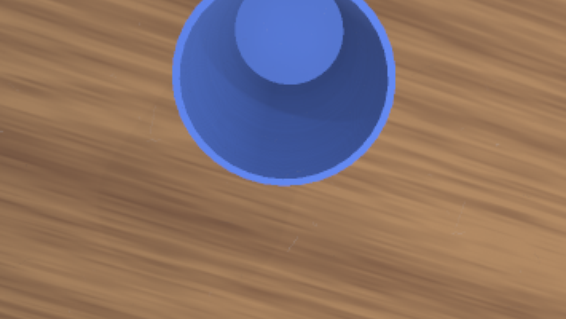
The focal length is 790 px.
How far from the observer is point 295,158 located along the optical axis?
33.6 centimetres

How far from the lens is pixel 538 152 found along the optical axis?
1.388 ft

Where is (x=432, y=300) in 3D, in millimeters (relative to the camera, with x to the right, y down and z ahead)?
(88, 83, 457)

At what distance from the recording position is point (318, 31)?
15.75 inches

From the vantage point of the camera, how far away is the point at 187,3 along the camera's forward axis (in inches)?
15.81

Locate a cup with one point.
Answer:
(284,75)

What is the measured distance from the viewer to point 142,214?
44.3 cm

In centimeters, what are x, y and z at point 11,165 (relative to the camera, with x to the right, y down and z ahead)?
(-14.7, 0.3, 43.4)

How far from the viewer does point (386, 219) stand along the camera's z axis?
0.44 m

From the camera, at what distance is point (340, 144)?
0.33 metres

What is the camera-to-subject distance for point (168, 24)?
0.41 meters
